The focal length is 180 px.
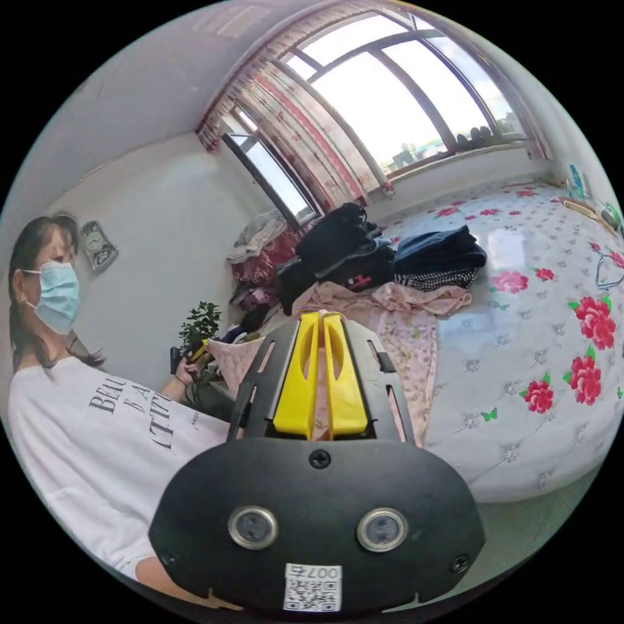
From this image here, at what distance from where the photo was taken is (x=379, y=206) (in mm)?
1713

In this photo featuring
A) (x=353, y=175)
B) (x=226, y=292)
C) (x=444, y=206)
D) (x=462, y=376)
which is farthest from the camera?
(x=226, y=292)

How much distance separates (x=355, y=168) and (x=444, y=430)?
2212 millimetres

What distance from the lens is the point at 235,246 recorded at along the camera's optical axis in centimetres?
210.0

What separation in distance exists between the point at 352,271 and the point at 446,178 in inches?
61.24

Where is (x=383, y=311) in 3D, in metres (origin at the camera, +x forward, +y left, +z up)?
(0.779, -0.313, 0.039)

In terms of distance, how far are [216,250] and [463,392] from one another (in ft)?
7.967

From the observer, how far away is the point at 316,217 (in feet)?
7.225

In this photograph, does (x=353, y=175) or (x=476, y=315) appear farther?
(x=353, y=175)

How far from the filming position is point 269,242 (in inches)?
71.31

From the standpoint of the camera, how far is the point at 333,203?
75.35 inches

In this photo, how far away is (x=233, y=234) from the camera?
2.082 m

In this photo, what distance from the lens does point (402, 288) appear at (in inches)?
27.77

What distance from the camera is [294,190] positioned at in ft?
6.934

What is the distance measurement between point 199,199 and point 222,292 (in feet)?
4.185

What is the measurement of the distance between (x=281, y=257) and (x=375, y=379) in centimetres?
193.6

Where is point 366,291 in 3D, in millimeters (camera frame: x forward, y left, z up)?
(988, -302, 157)

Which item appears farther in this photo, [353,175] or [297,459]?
[353,175]

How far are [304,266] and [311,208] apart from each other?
160.9cm

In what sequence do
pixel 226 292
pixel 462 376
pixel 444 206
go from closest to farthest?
pixel 462 376
pixel 444 206
pixel 226 292

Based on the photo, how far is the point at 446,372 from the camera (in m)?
0.409

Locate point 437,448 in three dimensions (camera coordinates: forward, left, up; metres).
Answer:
(0.285, -0.274, -0.281)
